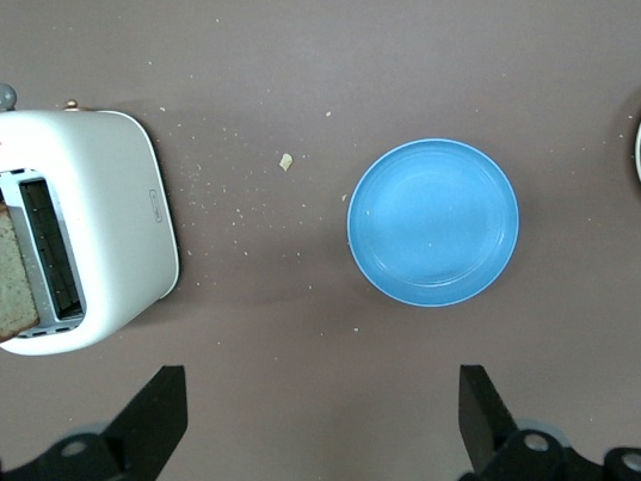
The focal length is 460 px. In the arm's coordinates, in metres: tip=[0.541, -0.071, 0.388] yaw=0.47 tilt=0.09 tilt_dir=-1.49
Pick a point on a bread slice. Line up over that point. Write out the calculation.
Bread slice: pixel (0, 301)
Going straight down, the gripper lands at: (356, 196)
Gap right in the picture ≈ -0.289 m
Gap up in the picture ≈ -0.052 m
Picture right, in the arm's axes = (cos(yaw), sin(yaw)) = (cos(0.47), sin(0.47)) = (0.892, 0.453)
Picture up, in the arm's axes = (-sin(yaw), cos(yaw)) = (-0.453, 0.892)
Move = gap right × picture right + gap up × picture up = -0.289 × (0.892, 0.453) + (-0.052) × (-0.453, 0.892) = (-0.234, -0.177) m
Target = tip + move = (0.541, -0.071) + (-0.234, -0.177) = (0.307, -0.248) m
Length of the move = √((-0.234)² + (-0.177)²) = 0.293 m
Lined up to begin with (within 0.02 m)? 0.293 ≥ 0.02, so no
